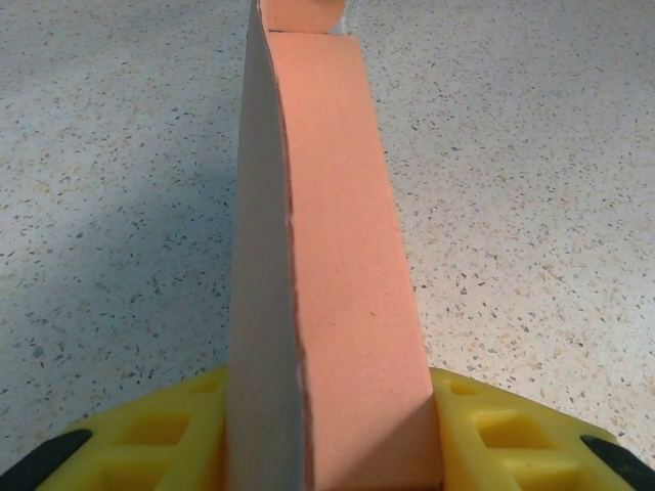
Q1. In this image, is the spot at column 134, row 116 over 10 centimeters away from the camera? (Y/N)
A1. Y

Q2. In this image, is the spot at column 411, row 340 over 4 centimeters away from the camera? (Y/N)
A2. Y

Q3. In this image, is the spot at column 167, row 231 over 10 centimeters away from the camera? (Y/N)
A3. Y

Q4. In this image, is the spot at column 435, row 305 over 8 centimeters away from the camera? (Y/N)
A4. Y

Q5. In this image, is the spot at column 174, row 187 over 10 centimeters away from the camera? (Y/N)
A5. Y

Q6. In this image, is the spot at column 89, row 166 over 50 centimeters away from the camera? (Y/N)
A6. N

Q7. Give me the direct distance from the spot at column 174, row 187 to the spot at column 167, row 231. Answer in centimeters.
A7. ~3 centimeters

